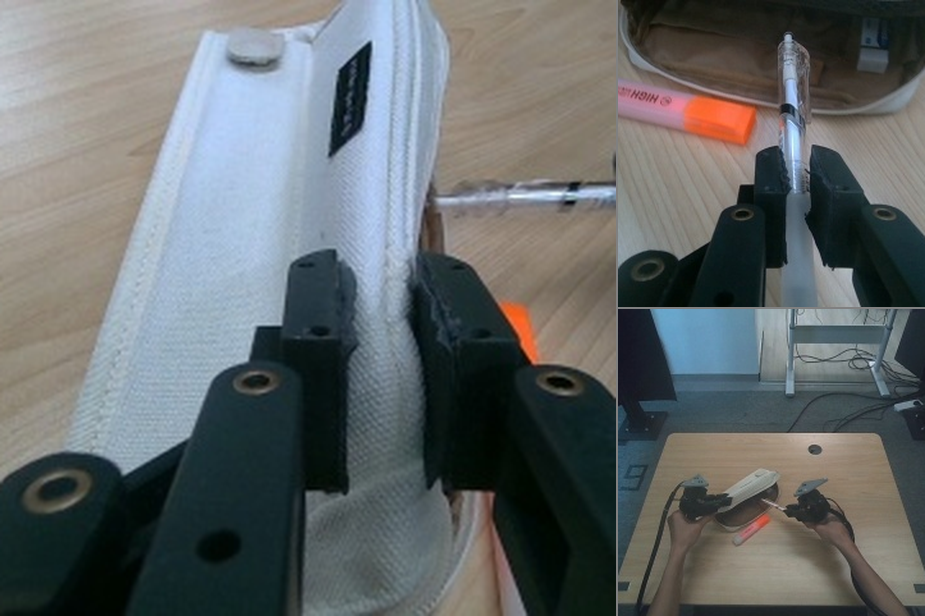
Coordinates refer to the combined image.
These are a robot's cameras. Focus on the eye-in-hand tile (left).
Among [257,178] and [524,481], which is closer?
[524,481]

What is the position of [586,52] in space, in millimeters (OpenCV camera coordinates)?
(197, -181, 380)

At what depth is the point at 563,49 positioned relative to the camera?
1.226 ft

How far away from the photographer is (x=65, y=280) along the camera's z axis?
19.6 centimetres

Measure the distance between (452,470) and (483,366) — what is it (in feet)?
0.060

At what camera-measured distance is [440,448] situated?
8.8cm

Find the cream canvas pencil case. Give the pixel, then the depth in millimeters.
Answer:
[273, 243], 202 millimeters

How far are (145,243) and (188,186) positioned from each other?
1.19 inches

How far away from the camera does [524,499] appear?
2.90 inches

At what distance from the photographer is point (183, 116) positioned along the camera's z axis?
0.236 m

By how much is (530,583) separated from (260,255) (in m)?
0.148

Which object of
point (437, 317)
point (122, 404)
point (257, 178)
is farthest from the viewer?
point (257, 178)

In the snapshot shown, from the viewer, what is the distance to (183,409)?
0.171m

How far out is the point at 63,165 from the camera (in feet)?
0.738

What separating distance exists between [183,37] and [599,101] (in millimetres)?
255

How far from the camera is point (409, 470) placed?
97 millimetres

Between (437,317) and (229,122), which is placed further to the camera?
(229,122)

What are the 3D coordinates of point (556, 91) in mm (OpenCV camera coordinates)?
(155, -136, 339)
